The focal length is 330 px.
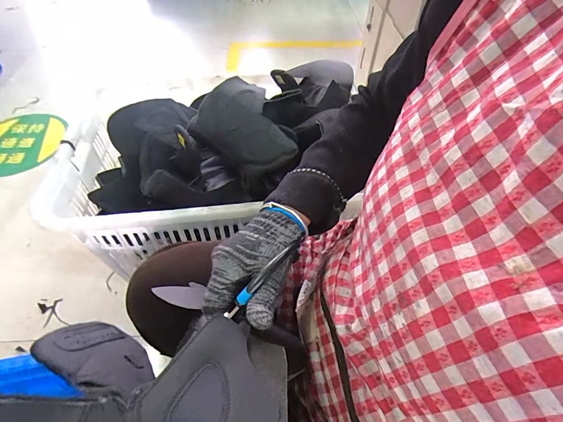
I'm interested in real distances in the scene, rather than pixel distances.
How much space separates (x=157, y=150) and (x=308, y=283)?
497mm

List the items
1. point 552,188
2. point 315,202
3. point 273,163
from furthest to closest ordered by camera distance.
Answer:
1. point 273,163
2. point 315,202
3. point 552,188

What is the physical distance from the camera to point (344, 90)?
871 mm

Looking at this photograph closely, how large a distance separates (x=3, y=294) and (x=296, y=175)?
101.7 cm

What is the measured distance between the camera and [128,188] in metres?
0.805

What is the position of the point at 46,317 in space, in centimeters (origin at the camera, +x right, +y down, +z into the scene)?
(-63.6, 28.6, 88.3)

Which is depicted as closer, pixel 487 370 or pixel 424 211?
pixel 487 370

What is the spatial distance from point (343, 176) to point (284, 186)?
2.70 inches

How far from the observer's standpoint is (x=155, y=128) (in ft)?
2.556

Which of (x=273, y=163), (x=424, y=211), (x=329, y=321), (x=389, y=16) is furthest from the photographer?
(x=389, y=16)

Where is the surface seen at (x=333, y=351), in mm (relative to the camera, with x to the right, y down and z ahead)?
(50, 135, 313)

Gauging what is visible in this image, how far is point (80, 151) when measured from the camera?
791 mm

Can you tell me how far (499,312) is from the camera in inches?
5.71

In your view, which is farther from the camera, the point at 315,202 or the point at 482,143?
the point at 315,202

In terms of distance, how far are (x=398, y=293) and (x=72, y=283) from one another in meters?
1.008

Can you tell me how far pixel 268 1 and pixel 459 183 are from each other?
8.626 ft

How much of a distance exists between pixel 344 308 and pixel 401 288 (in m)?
0.090

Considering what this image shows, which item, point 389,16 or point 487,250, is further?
point 389,16

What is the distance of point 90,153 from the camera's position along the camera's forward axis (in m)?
0.826

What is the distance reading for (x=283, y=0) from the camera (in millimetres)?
2400

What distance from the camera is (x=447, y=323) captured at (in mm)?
170

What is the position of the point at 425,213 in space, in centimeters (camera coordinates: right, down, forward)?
(8.8, 0.2, 20.0)

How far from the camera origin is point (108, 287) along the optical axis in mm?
934
